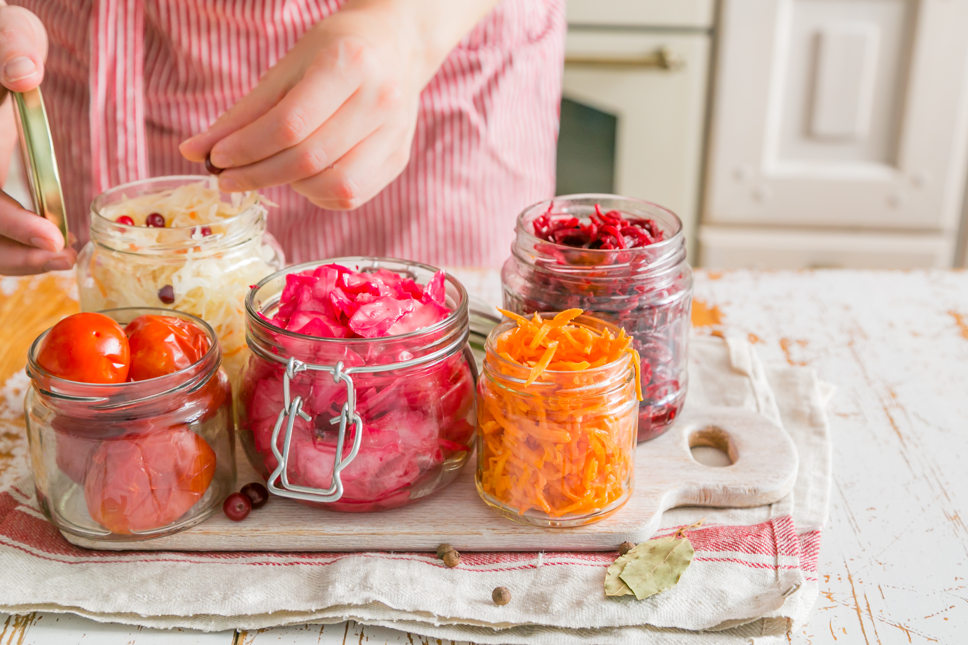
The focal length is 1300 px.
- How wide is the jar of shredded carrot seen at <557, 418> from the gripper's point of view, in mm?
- That'd be about 73 mm.
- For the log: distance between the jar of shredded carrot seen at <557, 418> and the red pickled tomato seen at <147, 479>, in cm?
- I'd say 18.5 cm.
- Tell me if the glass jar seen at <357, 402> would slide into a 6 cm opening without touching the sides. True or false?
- false
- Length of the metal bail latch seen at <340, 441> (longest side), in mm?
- 61 mm.
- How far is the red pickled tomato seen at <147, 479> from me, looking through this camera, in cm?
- The camera is 57.8 cm from the red pickled tomato seen at <147, 479>.
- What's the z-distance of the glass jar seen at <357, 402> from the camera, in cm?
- It's about 58.4 cm away.
